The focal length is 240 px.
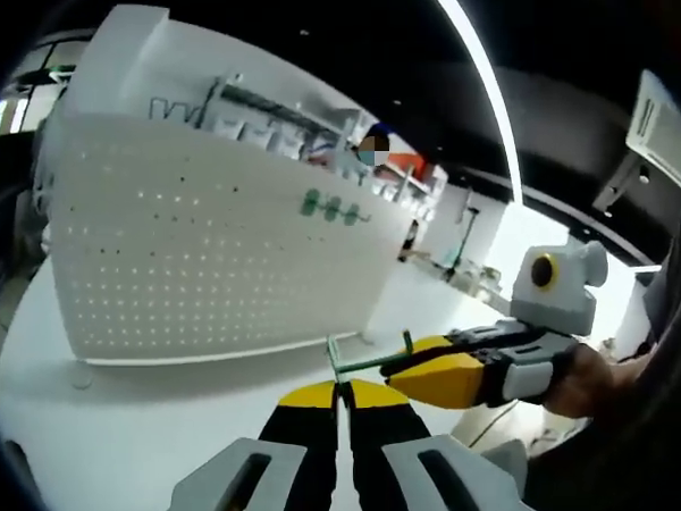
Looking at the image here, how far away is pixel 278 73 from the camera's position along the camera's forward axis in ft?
7.284

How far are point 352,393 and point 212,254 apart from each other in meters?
0.300

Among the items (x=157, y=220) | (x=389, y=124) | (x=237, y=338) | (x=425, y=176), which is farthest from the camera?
(x=425, y=176)

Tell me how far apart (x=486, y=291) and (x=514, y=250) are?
2.284 meters

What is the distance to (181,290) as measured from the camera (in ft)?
0.969

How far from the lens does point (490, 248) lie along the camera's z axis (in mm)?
4571

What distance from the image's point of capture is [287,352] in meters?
0.485

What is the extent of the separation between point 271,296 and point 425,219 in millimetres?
4927

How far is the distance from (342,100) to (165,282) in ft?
11.416

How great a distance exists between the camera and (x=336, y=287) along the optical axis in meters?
0.522

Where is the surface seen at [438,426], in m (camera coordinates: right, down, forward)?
(0.209, 0.356, 0.384)

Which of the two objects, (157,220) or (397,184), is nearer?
(157,220)

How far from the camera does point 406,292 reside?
4.076 ft

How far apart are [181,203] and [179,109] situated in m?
2.549

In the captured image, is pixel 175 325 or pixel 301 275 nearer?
pixel 175 325

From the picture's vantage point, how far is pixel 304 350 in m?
0.514

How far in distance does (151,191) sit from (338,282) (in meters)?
0.400

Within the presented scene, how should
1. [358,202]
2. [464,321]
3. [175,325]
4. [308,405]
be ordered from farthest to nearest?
[464,321] > [358,202] > [175,325] > [308,405]

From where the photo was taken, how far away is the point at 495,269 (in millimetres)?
3489

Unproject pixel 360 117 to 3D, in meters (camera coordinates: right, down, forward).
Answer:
(0.247, -1.708, 2.637)

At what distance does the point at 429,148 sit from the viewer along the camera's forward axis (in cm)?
411.3

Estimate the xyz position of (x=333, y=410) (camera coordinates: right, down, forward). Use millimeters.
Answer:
(-3, 57, 77)
